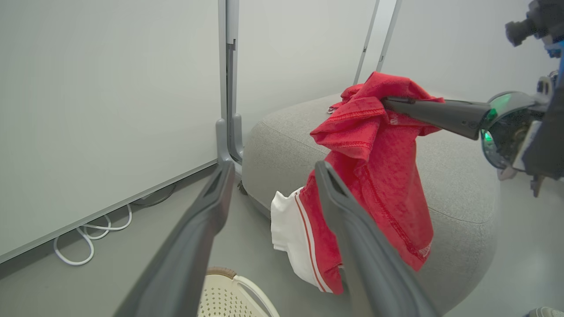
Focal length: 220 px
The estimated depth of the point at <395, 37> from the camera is 128.6 centimetres.
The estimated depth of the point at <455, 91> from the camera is 116.3 centimetres.
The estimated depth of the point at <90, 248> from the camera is 54.9 centimetres.
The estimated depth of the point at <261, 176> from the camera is 56.3 centimetres.
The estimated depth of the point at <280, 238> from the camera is 28.3 centimetres.
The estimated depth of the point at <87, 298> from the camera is 45.1 centimetres.
